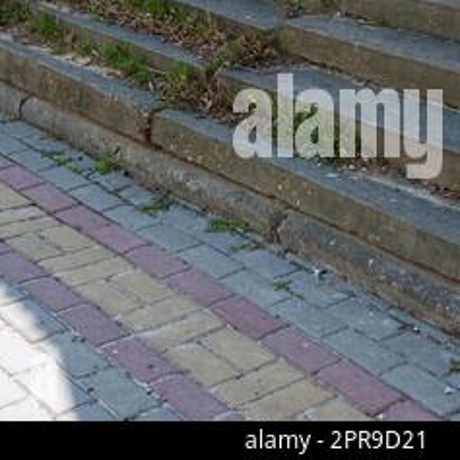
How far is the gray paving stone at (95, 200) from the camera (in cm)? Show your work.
Endpoints: (68, 192), (122, 202)
Real size ≈ 25.2 cm
Size in pixels = √((122 − 68)² + (202 − 192)²) = 55 px
Focal length ≈ 1100 px
Distance from the camera = focal length × real size ÷ size in pixels = 1100 × 25.2 ÷ 55 = 504.0 cm
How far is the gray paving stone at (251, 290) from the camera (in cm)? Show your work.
Endpoints: (228, 275), (281, 301)
Real size ≈ 22.7 cm
Size in pixels = √((281 − 228)² + (301 − 275)²) = 59 px
Distance from the camera = focal length × real size ÷ size in pixels = 1100 × 22.7 ÷ 59 = 423.2 cm
